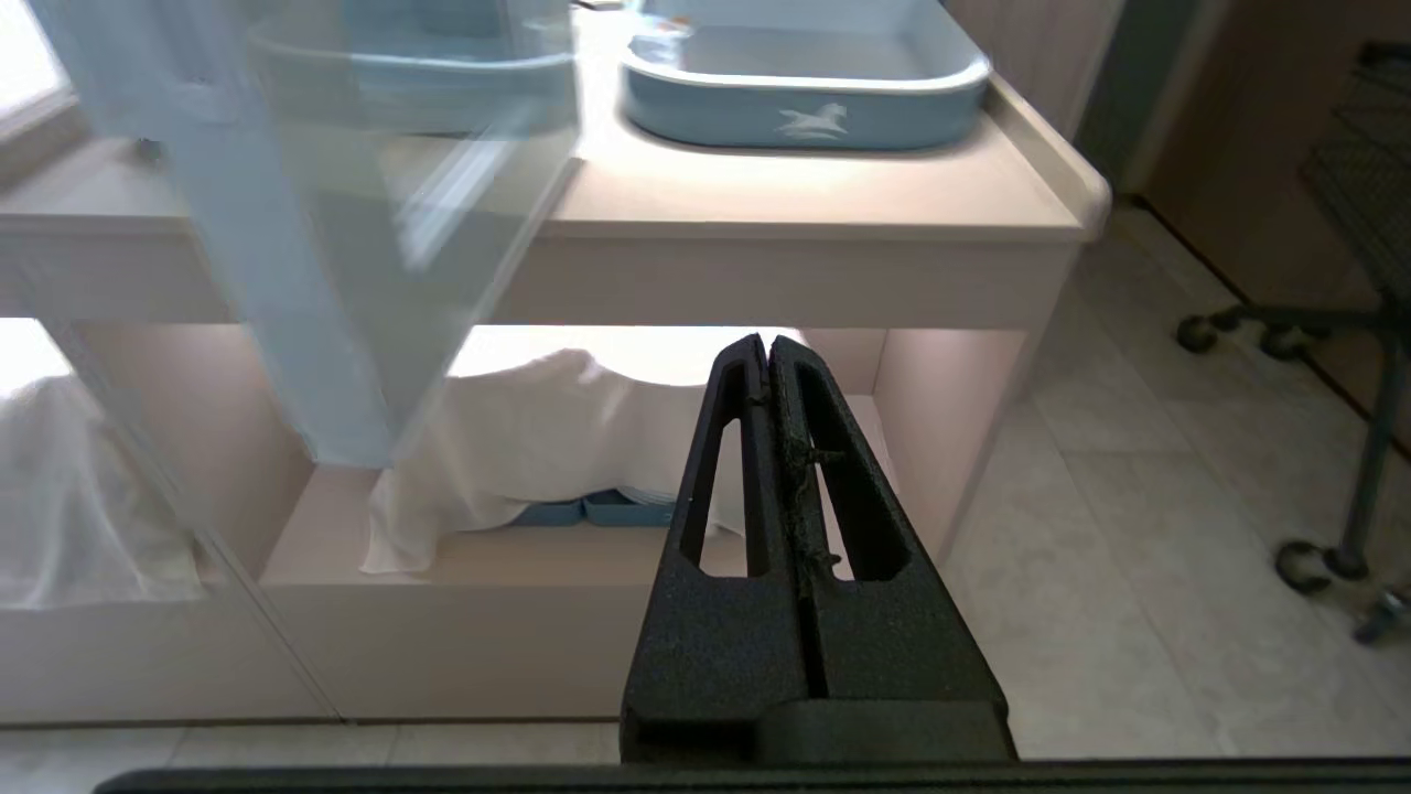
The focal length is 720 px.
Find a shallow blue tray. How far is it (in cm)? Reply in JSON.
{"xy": [805, 100], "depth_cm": 59.2}
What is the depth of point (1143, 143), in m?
2.309
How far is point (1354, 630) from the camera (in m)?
1.331
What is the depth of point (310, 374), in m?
0.277
